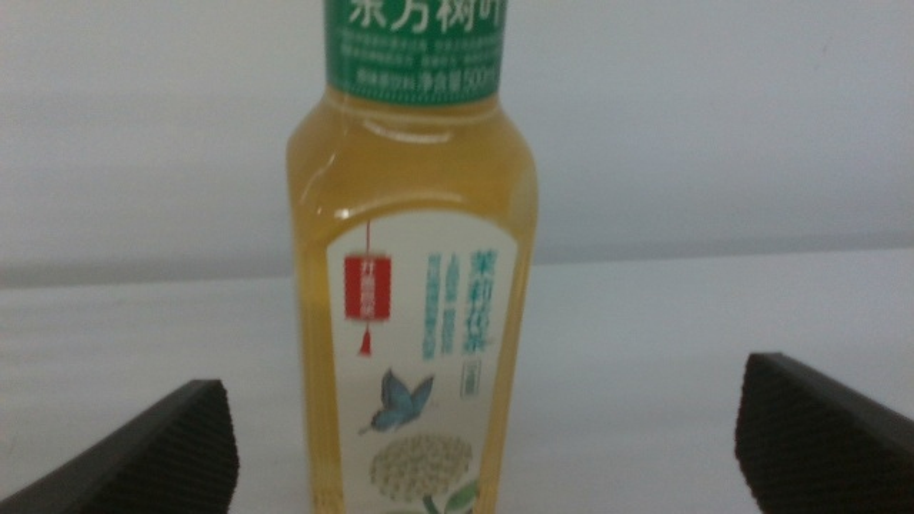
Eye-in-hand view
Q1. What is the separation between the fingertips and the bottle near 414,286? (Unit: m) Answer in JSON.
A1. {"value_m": 0.038}

